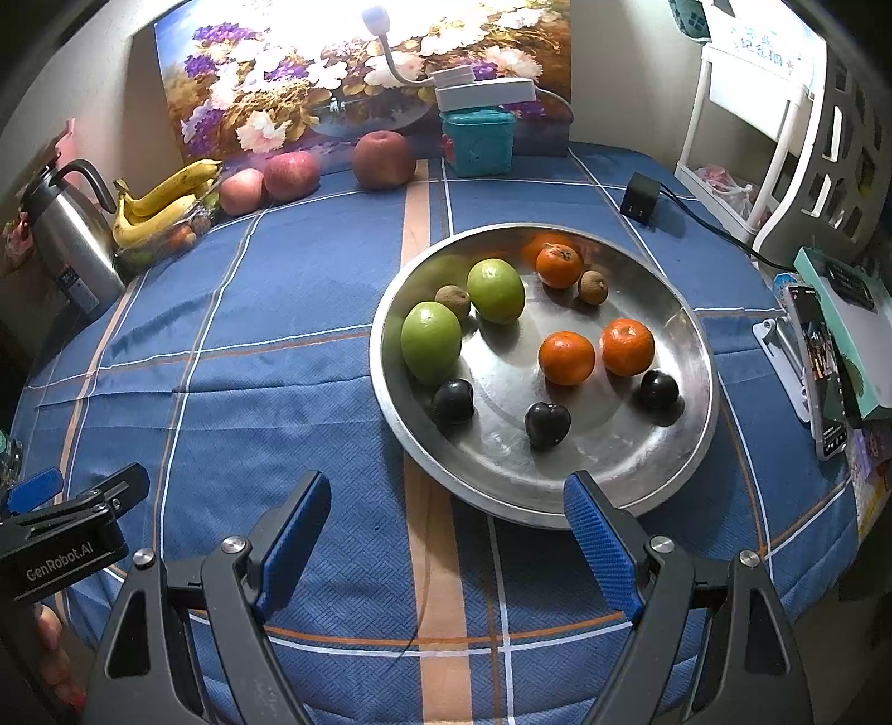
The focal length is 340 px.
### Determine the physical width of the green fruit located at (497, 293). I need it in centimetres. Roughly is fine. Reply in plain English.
The breadth of the green fruit located at (497, 293) is about 4 cm.

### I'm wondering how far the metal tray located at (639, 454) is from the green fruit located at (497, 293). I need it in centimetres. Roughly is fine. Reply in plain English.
The real-world distance between the green fruit located at (497, 293) and the metal tray located at (639, 454) is approximately 14 cm.

